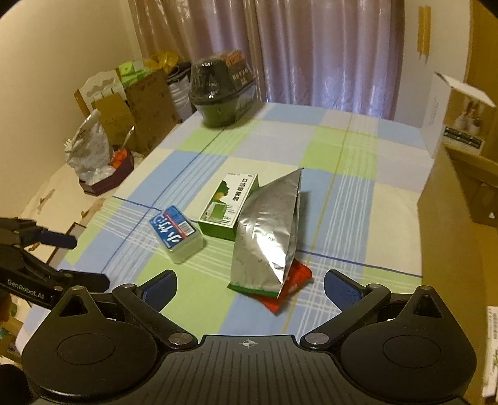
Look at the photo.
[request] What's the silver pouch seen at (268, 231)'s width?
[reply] 0.072 metres.
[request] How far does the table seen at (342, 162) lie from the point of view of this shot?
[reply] 0.403 metres.
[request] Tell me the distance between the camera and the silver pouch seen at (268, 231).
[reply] 0.264 metres.
